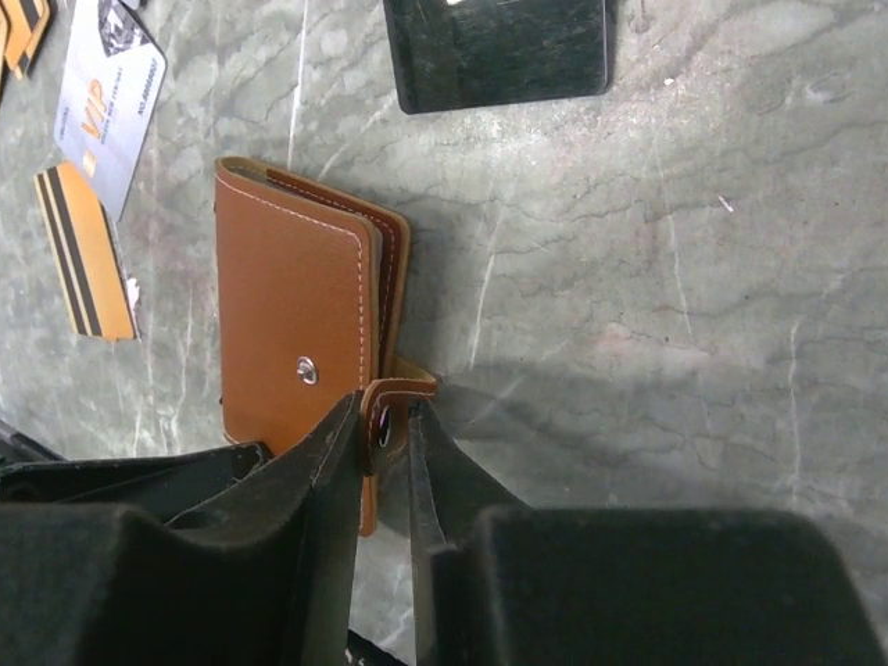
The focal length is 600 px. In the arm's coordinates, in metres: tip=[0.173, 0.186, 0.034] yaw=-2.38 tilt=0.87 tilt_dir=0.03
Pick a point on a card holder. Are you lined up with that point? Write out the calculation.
Card holder: pixel (312, 246)
Where the gripper would land if lowered straight down: (446, 376)
Error right in the picture ≈ -0.026 m
Error up in the picture ≈ 0.037 m
Picture right, in the arm's axes = (cos(yaw), sin(yaw)) = (cos(-2.38), sin(-2.38)) = (-0.724, -0.690)
Picture up, in the arm's axes = (-sin(yaw), cos(yaw)) = (0.690, -0.724)
Move = error right × picture right + error up × picture up = -0.026 × (-0.724, -0.690) + 0.037 × (0.690, -0.724) = (0.044, -0.009) m
Goal = tip + move = (0.173, 0.186) + (0.044, -0.009) = (0.217, 0.177) m
Length of the move = √(0.044² + (-0.009)²) = 0.045 m
Lined up (within 0.02 m)? 0.045 ≥ 0.02, so no
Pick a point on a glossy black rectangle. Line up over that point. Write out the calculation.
Glossy black rectangle: pixel (484, 52)
Where the gripper would land if lowered straight down: (446, 376)
Error right in the picture ≈ 0.011 m
Error up in the picture ≈ 0.081 m
Picture right, in the arm's axes = (cos(yaw), sin(yaw)) = (cos(-2.38), sin(-2.38)) = (-0.724, -0.690)
Picture up, in the arm's axes = (-sin(yaw), cos(yaw)) = (0.690, -0.724)
Move = error right × picture right + error up × picture up = 0.011 × (-0.724, -0.690) + 0.081 × (0.690, -0.724) = (0.048, -0.066) m
Goal = tip + move = (0.173, 0.186) + (0.048, -0.066) = (0.221, 0.120) m
Length of the move = √(0.048² + (-0.066)²) = 0.082 m
Lined up before the move (within 0.02 m)? 0.082 ≥ 0.02, so no
